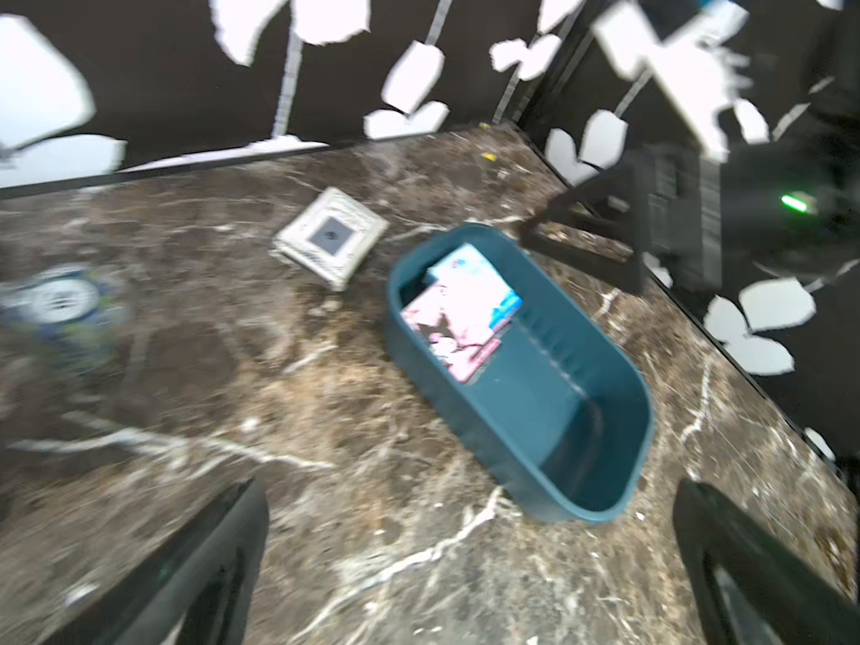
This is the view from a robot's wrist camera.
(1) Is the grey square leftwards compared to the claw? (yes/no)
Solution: yes
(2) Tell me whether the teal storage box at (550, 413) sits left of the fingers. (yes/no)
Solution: no
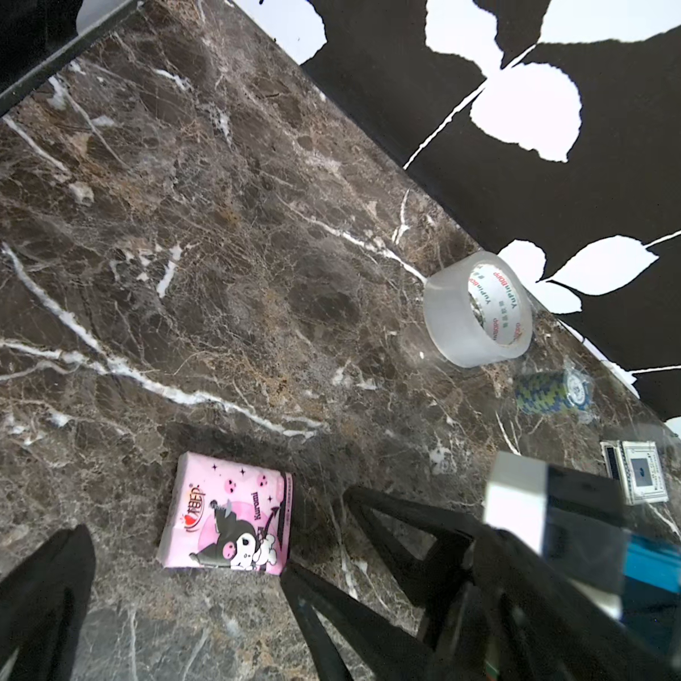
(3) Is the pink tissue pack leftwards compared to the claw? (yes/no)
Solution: yes
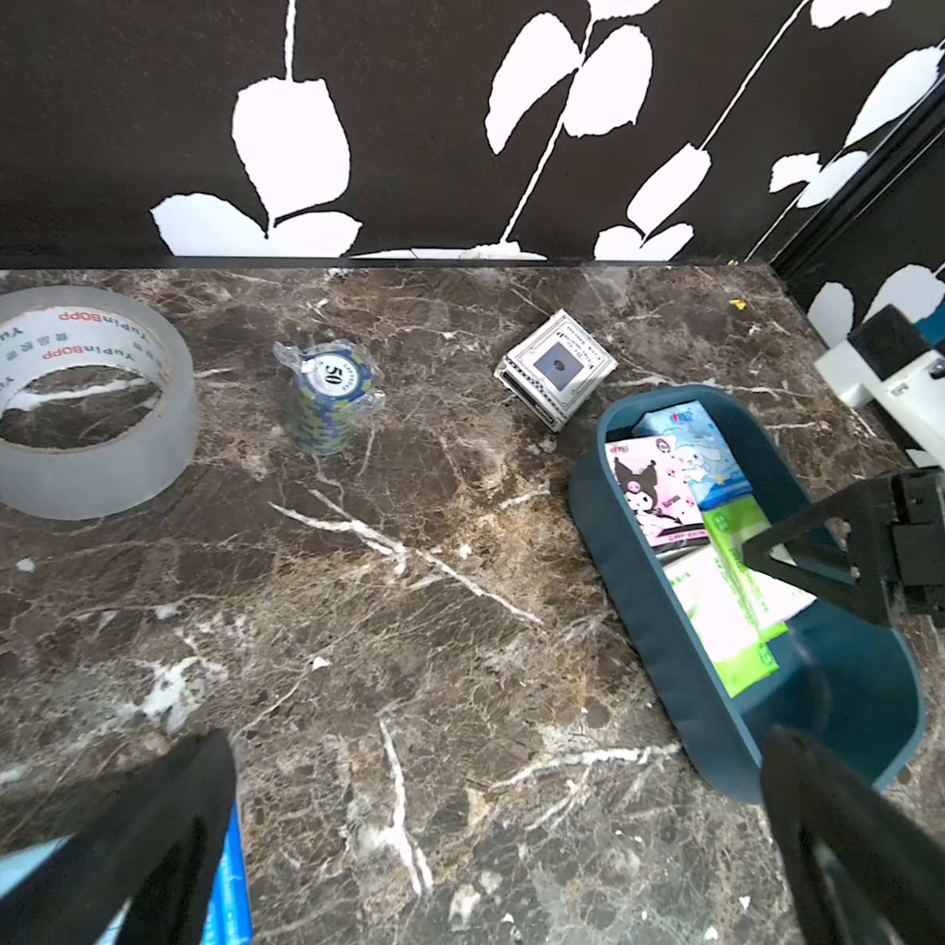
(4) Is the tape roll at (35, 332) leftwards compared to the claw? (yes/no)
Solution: yes
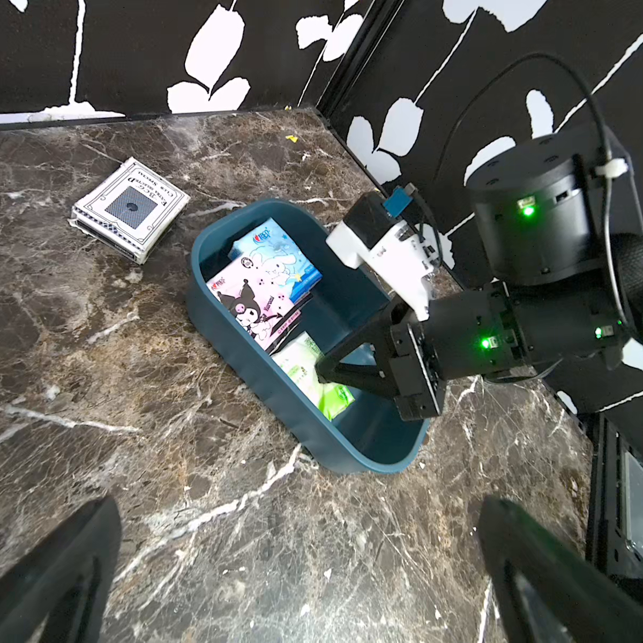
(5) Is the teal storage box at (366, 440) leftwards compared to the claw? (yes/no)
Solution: no
